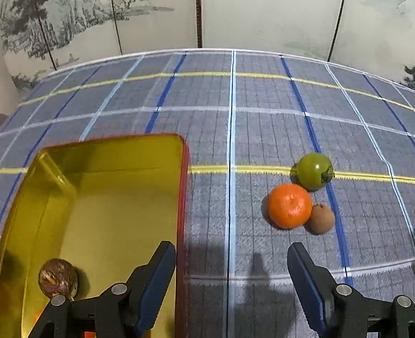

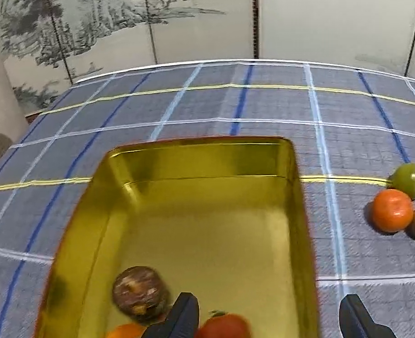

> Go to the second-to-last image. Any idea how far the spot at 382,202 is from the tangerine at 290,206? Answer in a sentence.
The actual distance between the spot at 382,202 and the tangerine at 290,206 is close to 12.9 cm.
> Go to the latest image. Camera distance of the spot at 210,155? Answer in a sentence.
From where the picture was taken, the spot at 210,155 is about 25.9 cm away.
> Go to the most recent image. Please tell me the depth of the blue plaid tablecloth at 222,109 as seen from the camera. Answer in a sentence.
In camera coordinates, the blue plaid tablecloth at 222,109 has a depth of 38.6 cm.
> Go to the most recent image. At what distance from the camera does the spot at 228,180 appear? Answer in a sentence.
Along the camera's viewing axis, the spot at 228,180 is 27.1 cm out.
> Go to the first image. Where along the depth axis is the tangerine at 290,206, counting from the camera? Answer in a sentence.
Along the camera's viewing axis, the tangerine at 290,206 is 16.4 cm out.
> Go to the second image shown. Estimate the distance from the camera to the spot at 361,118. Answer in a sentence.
Measured from the camera, the spot at 361,118 is 33.8 cm away.
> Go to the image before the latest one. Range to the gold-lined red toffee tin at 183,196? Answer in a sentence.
The estimated depth of the gold-lined red toffee tin at 183,196 from the camera is 15.5 cm.
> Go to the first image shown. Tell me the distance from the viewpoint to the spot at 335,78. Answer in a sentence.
The spot at 335,78 appears at a camera distance of 36.7 cm.
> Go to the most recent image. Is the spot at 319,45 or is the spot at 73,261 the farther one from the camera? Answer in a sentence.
Looking at the spot at 319,45 and the spot at 73,261, the one further back is the spot at 319,45.
